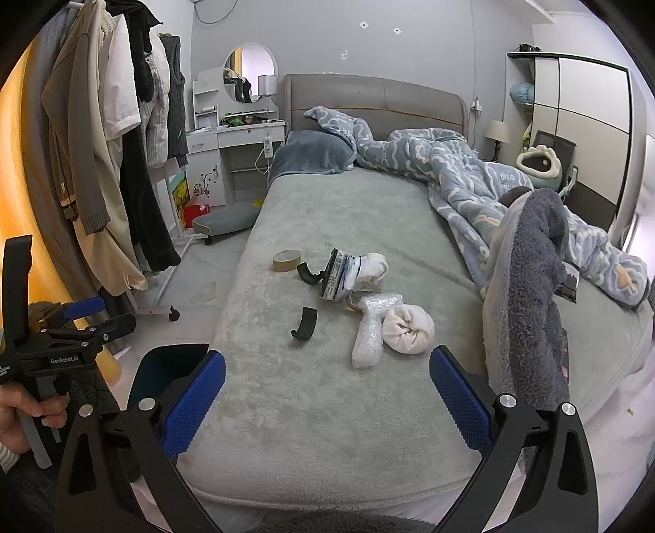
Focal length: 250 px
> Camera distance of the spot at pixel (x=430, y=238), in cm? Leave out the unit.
57.2
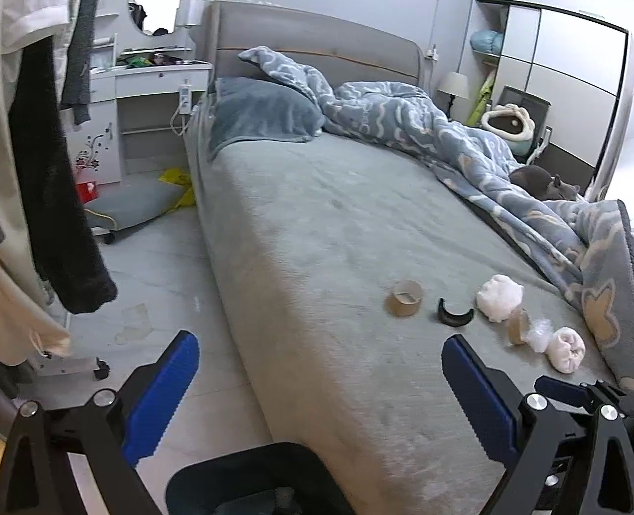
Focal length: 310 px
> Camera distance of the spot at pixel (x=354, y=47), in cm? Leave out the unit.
159.4
